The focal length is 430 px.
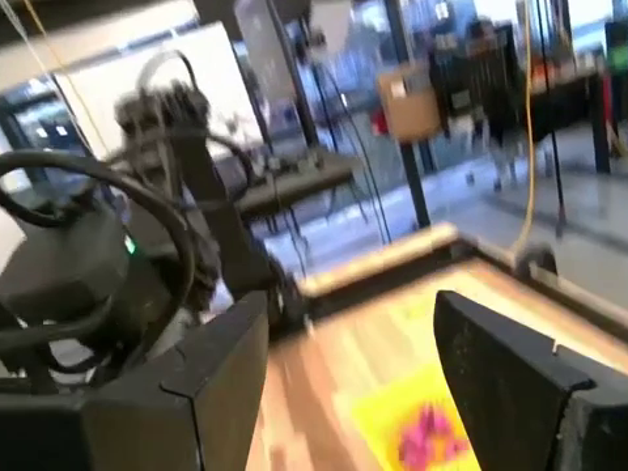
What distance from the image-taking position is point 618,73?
2590 millimetres

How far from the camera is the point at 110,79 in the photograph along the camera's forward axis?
112.20 inches

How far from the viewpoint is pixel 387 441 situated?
16.62 inches

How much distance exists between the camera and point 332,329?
2.211 feet

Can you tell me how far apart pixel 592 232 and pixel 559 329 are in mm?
2169

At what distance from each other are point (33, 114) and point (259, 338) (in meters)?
3.789

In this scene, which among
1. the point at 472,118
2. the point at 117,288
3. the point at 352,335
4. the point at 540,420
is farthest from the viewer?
the point at 472,118

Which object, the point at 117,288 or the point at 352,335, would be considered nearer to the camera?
the point at 117,288

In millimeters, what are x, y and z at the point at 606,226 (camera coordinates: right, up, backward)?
(1618, 47, -2304)

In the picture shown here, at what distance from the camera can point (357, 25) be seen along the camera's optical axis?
3.339m

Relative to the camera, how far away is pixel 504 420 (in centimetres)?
7.3

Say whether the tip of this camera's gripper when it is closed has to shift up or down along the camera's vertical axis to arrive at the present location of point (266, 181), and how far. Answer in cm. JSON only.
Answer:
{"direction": "up", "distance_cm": 16.8}

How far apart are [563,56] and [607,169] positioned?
929 mm

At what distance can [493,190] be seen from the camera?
3228 mm

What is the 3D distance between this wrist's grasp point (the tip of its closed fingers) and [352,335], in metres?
0.547

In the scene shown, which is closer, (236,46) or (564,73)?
(564,73)

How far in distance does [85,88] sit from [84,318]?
314.5cm

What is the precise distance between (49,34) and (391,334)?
3392 mm

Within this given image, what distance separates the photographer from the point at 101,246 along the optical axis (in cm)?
22.3

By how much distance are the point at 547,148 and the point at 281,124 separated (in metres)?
1.977

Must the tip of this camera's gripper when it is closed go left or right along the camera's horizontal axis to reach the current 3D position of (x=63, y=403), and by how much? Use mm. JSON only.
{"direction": "left", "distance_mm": 32}

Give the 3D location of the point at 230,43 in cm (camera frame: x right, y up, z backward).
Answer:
(-58.0, 133.8, -294.2)

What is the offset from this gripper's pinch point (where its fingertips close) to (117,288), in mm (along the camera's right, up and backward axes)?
(-116, -10, -116)

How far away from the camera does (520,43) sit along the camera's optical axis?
2.195m

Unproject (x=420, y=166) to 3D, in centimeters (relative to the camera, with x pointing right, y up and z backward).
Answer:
(89.4, 57.5, -353.7)

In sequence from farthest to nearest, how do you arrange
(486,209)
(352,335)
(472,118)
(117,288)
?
(486,209), (472,118), (352,335), (117,288)

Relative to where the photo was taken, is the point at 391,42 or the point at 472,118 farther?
the point at 391,42
